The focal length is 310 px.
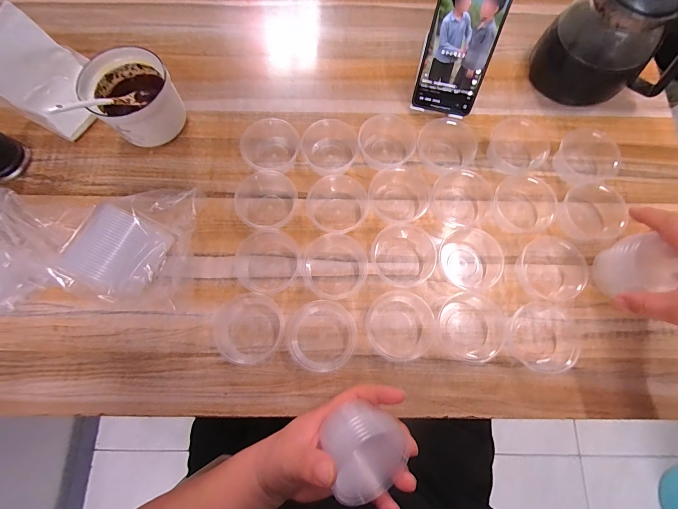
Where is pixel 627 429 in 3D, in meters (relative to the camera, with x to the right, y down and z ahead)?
(0.894, 0.542, 0.968)

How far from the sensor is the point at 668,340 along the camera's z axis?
34.3cm

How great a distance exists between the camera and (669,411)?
0.325 meters

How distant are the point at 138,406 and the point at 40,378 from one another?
0.112 metres

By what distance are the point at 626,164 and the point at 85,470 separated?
4.703 ft

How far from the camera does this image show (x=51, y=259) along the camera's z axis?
30.9cm

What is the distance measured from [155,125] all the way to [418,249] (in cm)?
34.2

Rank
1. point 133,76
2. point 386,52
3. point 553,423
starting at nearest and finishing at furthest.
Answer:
point 133,76 → point 386,52 → point 553,423

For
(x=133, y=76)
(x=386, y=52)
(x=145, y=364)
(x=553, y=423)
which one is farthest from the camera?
(x=553, y=423)

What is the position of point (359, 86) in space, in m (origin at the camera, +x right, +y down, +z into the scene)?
(0.029, -0.231, 0.432)

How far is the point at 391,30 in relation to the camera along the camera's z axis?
1.509ft

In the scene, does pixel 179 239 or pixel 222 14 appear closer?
pixel 179 239

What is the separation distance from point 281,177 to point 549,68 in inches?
15.22

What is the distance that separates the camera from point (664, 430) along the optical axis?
3.195 ft

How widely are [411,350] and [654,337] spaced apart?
26.9 cm

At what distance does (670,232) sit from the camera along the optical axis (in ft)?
0.898

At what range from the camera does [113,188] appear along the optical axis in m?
0.384

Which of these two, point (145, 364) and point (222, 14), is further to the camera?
point (222, 14)

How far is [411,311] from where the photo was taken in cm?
34.9

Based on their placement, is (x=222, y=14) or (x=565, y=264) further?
(x=222, y=14)

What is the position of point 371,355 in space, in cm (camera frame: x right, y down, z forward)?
(3.6, 10.9, 33.6)

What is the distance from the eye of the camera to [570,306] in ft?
1.153

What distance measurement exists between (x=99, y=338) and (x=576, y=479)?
4.180 feet
